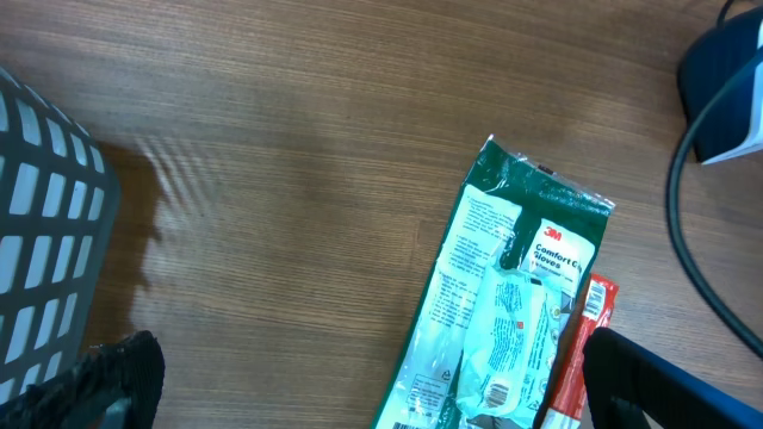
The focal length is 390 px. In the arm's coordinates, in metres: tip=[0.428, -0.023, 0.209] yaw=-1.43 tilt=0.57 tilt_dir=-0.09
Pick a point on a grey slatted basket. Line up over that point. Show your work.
Grey slatted basket: pixel (60, 184)
Where the gripper would land: (340, 284)
Gap right in the image: about -0.154 m
Gap up in the image: about 0.060 m
Image right, in the arm's axes = (cos(yaw), sin(yaw)) = (cos(-1.43), sin(-1.43)) = (0.140, -0.990)
Image up, in the arm's axes = (-sin(yaw), cos(yaw)) = (0.990, 0.140)
Move = gap right * image right + gap up * image up = -0.154 * (0.140, -0.990) + 0.060 * (0.990, 0.140) = (0.038, 0.161) m
New position = tip + move = (0.428, -0.023) + (0.038, 0.161) = (0.466, 0.138) m
Length of the move = sqrt(0.038^2 + 0.161^2) = 0.165 m
Lined up already (within 0.02 m)? 0.165 >= 0.02, so no
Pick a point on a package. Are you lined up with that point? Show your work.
Package: pixel (526, 216)
Where the gripper would land: (340, 284)
Gap right in the image: about 0.154 m
Gap up in the image: about 0.058 m
Image right, in the arm's axes = (cos(yaw), sin(yaw)) = (cos(-1.43), sin(-1.43)) = (0.140, -0.990)
Image up, in the arm's axes = (-sin(yaw), cos(yaw)) = (0.990, 0.140)
Move = gap right * image right + gap up * image up = 0.154 * (0.140, -0.990) + 0.058 * (0.990, 0.140) = (0.079, -0.144) m
New position = tip + move = (0.428, -0.023) + (0.079, -0.144) = (0.507, -0.167) m
Length of the move = sqrt(0.079^2 + (-0.144)^2) = 0.164 m
Lined up (within 0.02 m)? 0.164 >= 0.02, so no
